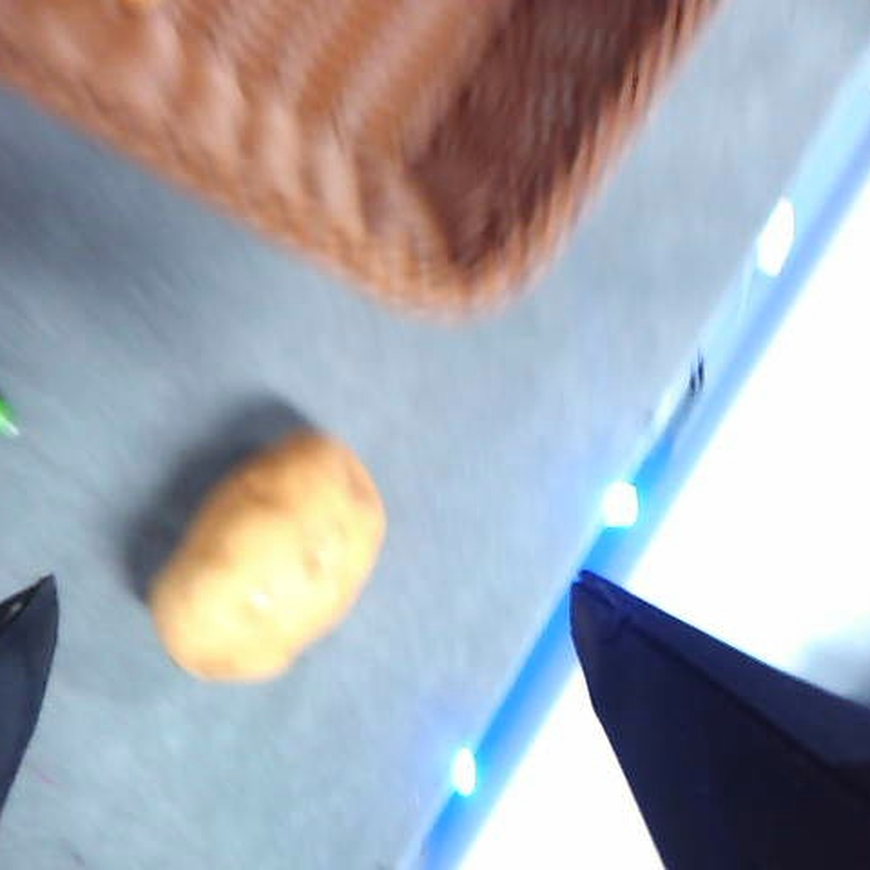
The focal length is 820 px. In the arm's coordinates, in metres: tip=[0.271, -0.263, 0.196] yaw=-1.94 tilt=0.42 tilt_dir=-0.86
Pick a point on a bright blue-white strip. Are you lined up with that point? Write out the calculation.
Bright blue-white strip: at (611, 546)
Spot straight below the gripper: (231, 521)
Gap right in the image ≈ 0.171 m
Gap up in the image ≈ -0.022 m
Image right, in the arm's axes = (cos(yaw), sin(yaw)) = (cos(-1.94), sin(-1.94)) = (-0.361, -0.933)
Image up, in the arm's axes = (-sin(yaw), cos(yaw)) = (0.933, -0.361)
Move = gap right × image right + gap up × image up = 0.171 × (-0.361, -0.933) + (-0.022) × (0.933, -0.361) = (-0.082, -0.152) m
New position = tip + move = (0.271, -0.263) + (-0.082, -0.152) = (0.189, -0.415) m
Distance to move = √((-0.082)² + (-0.152)²) = 0.173 m
Lined up (within 0.02 m)? 0.173 ≥ 0.02, so no
